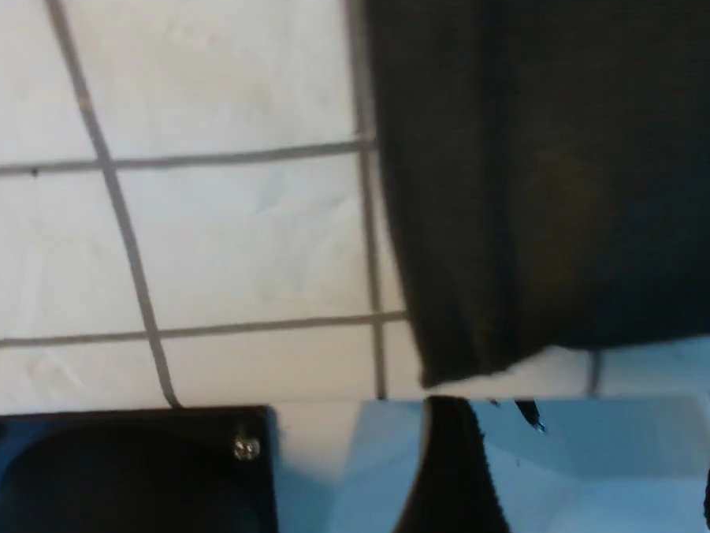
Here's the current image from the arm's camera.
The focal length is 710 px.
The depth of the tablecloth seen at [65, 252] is 147 mm.
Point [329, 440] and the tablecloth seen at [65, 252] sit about 83 mm from each other.
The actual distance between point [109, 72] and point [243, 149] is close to 27 mm.
